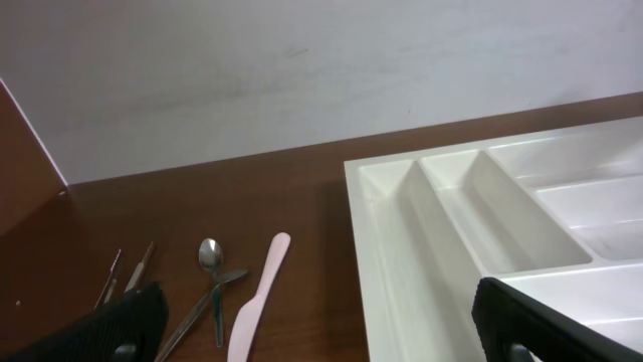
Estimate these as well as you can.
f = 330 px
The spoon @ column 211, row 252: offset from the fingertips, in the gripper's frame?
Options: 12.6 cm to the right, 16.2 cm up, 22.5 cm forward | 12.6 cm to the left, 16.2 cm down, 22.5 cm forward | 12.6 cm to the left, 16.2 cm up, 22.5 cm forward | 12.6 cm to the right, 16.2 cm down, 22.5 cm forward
12.6 cm to the left, 16.2 cm down, 22.5 cm forward

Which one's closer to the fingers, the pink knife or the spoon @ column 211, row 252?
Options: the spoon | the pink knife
the pink knife

